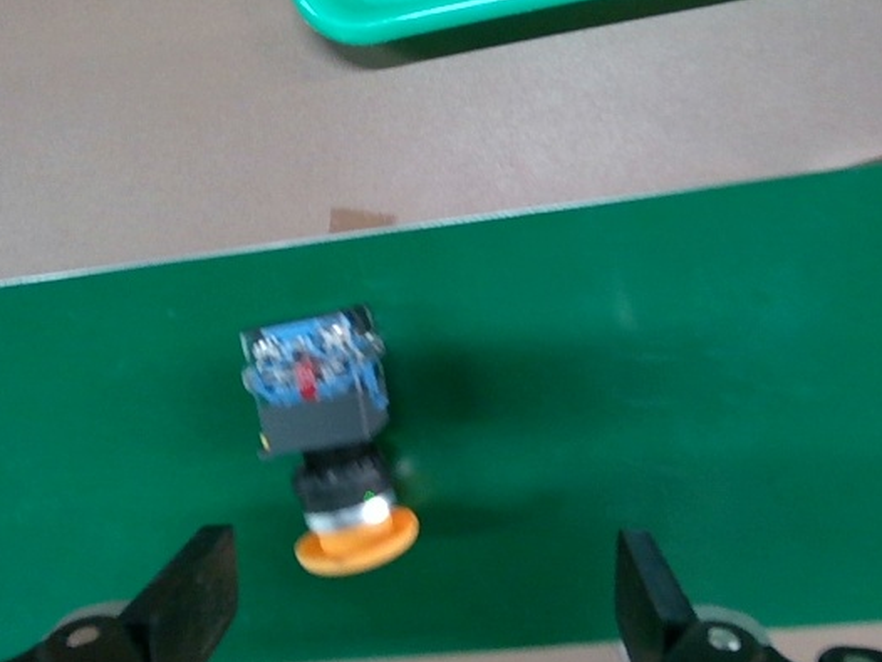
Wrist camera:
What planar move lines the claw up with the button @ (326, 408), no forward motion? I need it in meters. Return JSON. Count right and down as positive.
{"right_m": -0.031, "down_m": -0.030}
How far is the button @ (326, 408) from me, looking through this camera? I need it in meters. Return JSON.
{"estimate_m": 0.183}
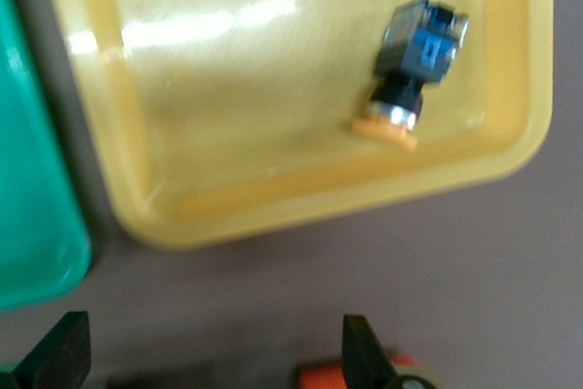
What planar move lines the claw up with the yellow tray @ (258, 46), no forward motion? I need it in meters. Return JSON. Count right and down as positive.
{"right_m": 0.017, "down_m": -0.121}
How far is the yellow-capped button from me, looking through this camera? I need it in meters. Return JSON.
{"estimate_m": 0.235}
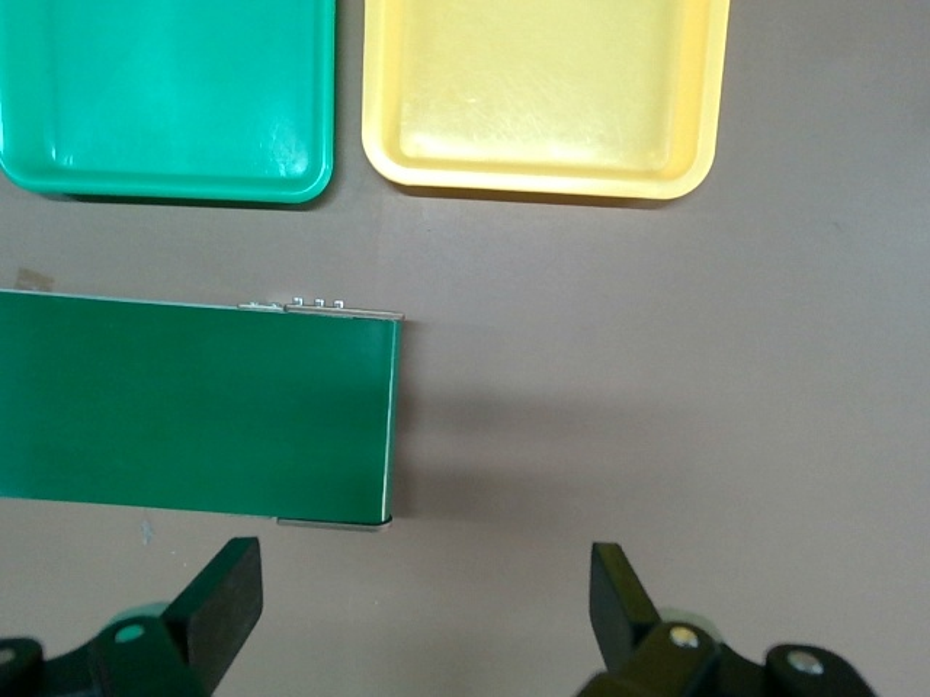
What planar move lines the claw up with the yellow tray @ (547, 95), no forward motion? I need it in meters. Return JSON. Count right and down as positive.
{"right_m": 0.075, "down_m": -0.227}
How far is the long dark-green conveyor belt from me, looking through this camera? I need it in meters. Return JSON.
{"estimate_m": 0.395}
